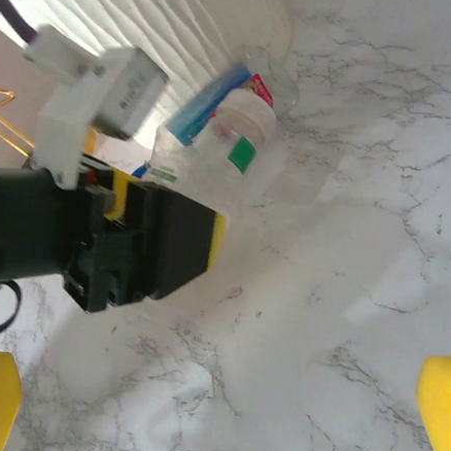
**Question:** How much further along its pointing direction must the tool tip go to reach the level of the marble located at 388,251? Report lengths in cm. Return JSON.
**Answer:** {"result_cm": 13.4}

**Question:** Quick one: lateral offset from the jaws to the marble located at 388,251? Report lengths in cm. Return JSON. Positive means right.
**Answer:** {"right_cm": 9.7}

